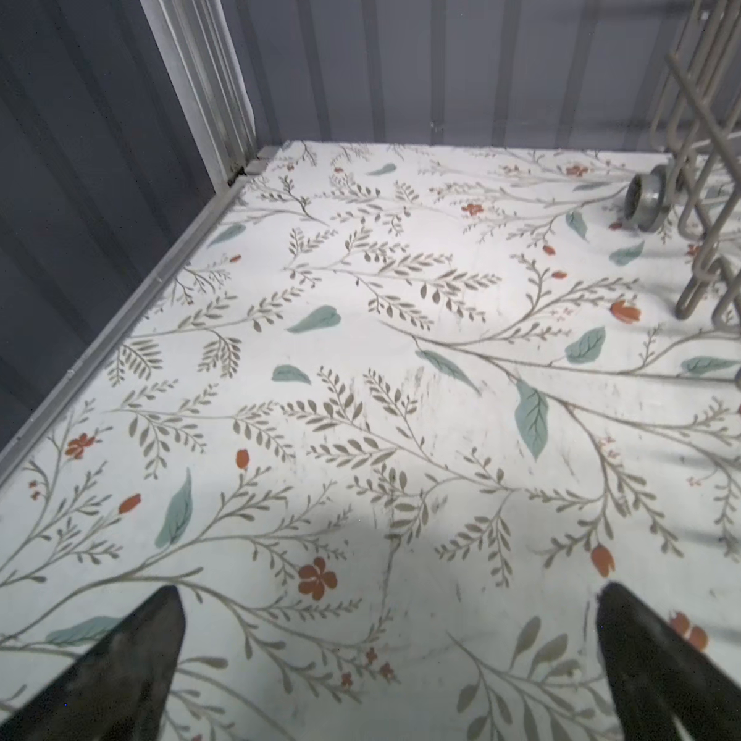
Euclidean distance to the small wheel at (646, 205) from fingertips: 25 centimetres
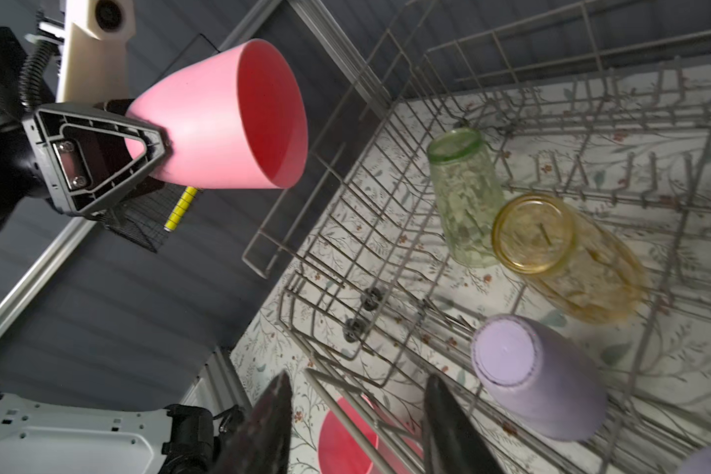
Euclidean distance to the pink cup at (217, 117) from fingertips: 15 centimetres
